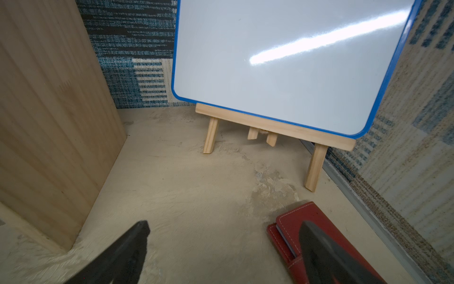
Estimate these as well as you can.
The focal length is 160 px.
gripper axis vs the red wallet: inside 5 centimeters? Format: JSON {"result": false}
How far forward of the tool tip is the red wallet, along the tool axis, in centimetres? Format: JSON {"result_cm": 6.7}
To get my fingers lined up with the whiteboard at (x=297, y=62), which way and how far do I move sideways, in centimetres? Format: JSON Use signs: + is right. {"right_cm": 9.5}
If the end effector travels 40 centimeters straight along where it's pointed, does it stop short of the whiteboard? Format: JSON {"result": false}
